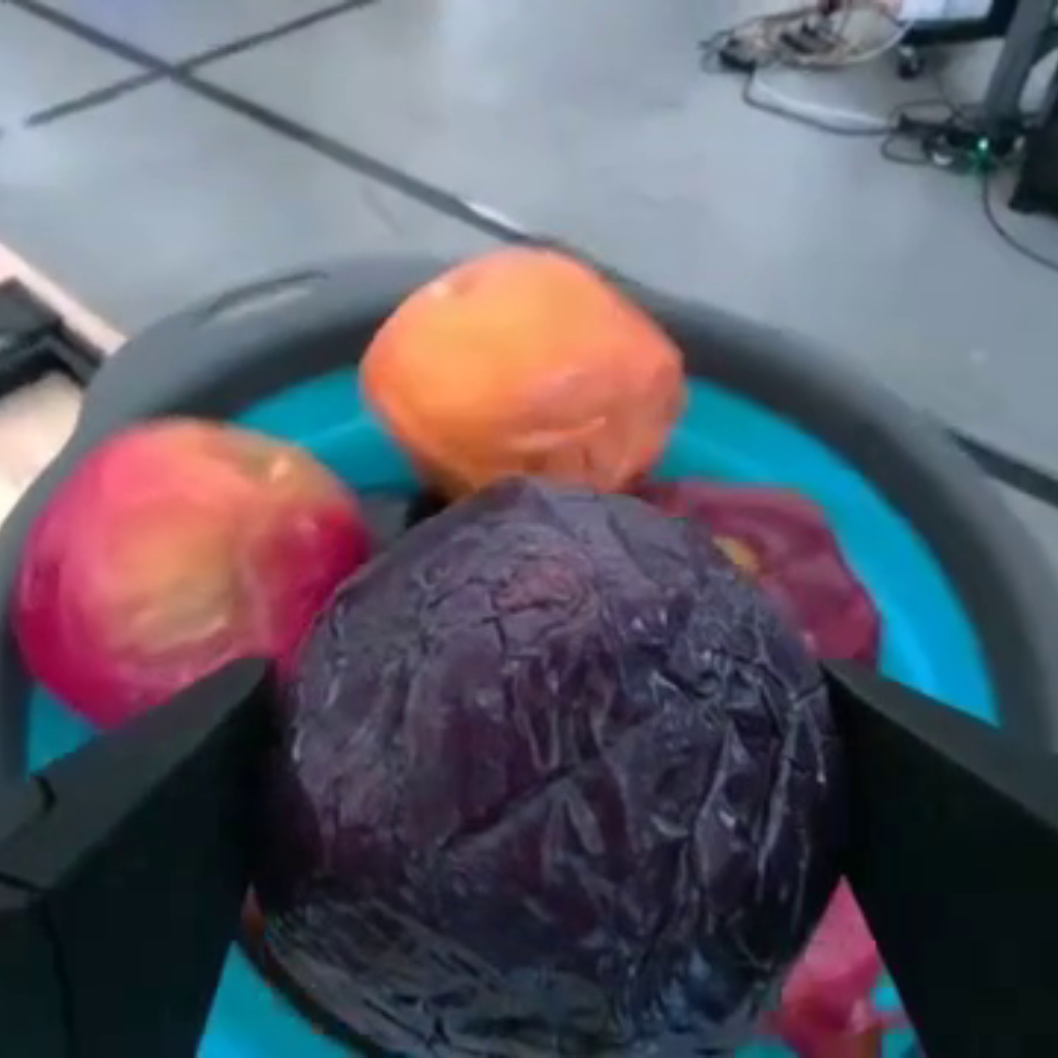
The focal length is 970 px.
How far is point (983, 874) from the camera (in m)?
0.076
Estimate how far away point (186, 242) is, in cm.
228.3
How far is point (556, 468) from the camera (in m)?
0.175
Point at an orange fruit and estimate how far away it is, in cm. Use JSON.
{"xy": [521, 371], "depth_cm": 17.0}
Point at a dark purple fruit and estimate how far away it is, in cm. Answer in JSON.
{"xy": [365, 768], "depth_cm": 8.4}
